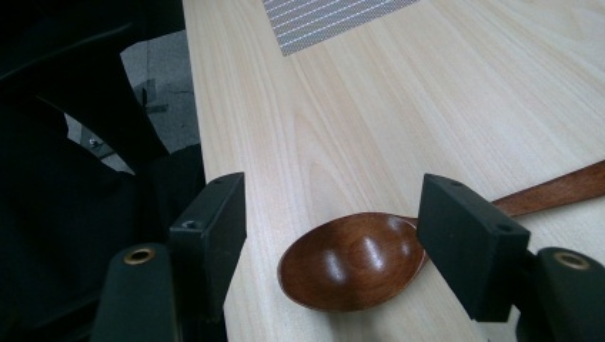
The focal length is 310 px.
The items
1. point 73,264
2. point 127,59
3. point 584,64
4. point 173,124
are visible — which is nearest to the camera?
point 584,64

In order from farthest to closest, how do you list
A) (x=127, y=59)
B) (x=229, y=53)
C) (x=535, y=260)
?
(x=127, y=59)
(x=229, y=53)
(x=535, y=260)

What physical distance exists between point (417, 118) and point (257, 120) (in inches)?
4.03

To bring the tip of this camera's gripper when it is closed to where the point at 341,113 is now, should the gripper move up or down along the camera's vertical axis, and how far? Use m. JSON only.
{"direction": "up", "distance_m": 0.043}

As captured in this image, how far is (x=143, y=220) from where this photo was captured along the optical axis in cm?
28.7

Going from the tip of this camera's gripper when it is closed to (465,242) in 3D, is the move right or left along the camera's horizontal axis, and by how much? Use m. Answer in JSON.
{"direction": "right", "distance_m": 0.030}

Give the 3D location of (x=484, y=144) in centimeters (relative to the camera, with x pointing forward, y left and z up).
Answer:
(16.2, -9.6, 1.4)

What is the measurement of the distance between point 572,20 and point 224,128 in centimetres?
22.6

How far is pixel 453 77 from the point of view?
187 millimetres

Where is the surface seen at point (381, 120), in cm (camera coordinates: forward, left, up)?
(18.6, -4.8, 3.0)

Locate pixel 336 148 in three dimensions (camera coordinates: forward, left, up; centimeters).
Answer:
(18.5, -2.0, 1.3)

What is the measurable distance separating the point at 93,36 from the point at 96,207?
177 mm

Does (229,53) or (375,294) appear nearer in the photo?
(375,294)

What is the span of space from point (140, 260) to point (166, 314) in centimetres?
1.8

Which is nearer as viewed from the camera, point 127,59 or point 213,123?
point 213,123

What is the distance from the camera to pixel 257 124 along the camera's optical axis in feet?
0.69

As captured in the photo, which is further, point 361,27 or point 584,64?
point 361,27

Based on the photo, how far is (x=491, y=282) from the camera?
0.07 m

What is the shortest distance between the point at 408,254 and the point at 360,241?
2.3cm

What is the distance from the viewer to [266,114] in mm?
212

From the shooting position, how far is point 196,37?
0.920 feet

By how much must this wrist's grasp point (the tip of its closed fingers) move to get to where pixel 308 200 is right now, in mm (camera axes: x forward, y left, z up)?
(61, 5, -10)

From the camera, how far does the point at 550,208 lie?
0.457 feet

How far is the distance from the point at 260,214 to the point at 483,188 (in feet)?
0.38

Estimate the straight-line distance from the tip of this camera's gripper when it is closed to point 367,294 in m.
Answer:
0.06

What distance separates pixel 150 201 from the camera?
1.007ft

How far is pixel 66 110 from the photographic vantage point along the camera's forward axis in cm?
38.1
